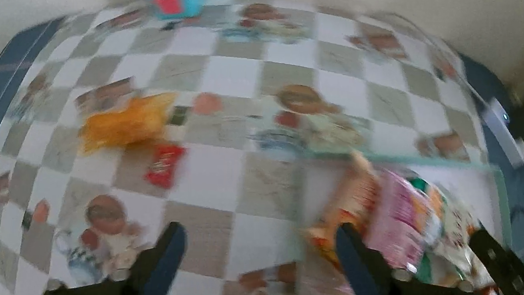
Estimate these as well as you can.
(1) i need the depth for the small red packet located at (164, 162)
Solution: 21.6 centimetres
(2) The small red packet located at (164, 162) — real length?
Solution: 4.5 centimetres
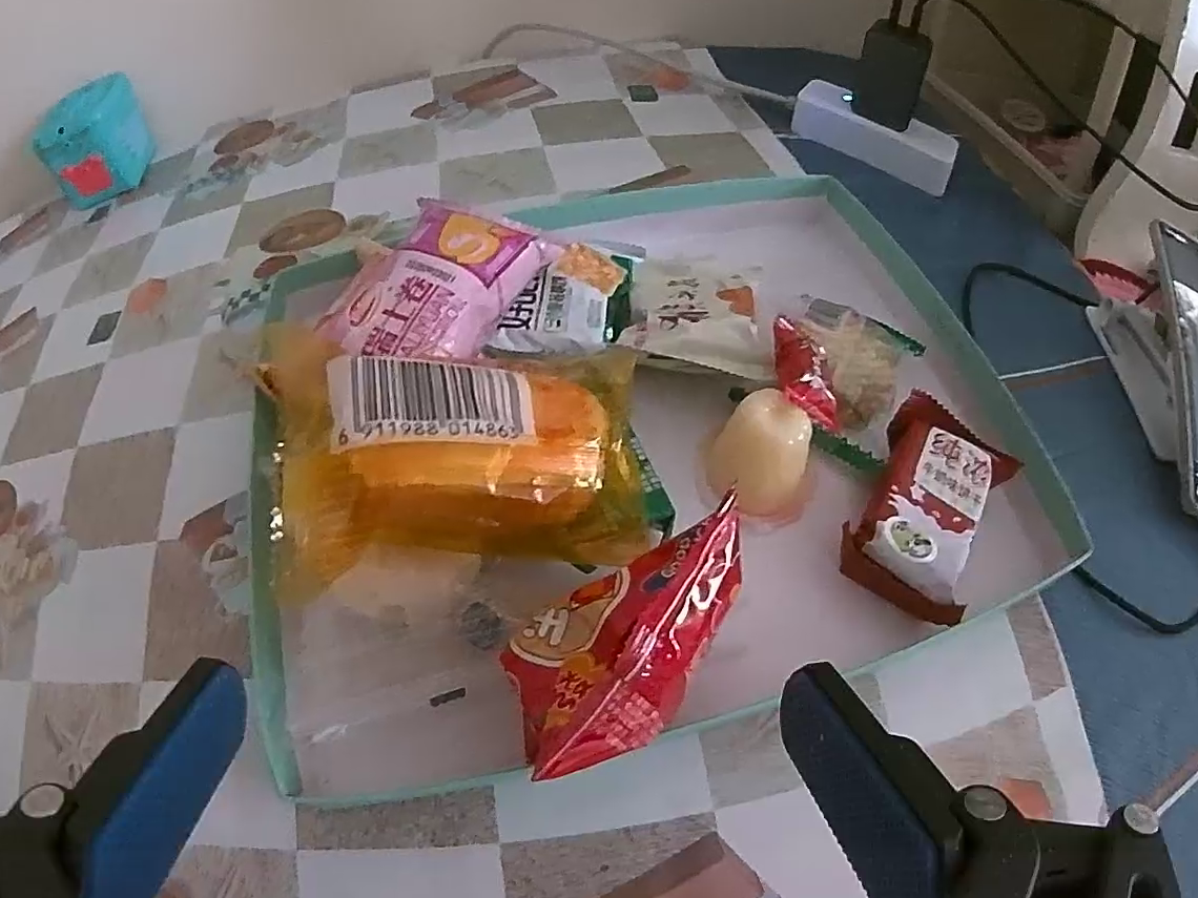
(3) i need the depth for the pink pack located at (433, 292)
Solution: 21.0 centimetres
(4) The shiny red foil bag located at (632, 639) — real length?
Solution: 5.8 centimetres
